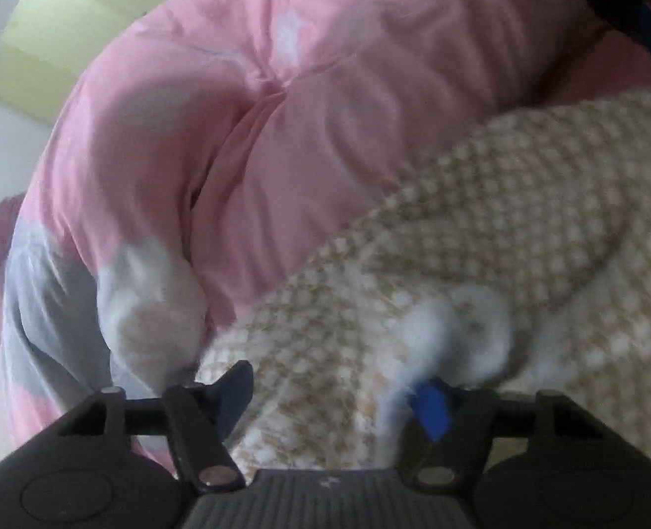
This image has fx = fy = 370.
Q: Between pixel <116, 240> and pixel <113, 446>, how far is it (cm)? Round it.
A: 18
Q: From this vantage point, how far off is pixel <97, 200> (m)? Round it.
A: 0.21
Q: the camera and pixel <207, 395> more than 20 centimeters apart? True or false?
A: False
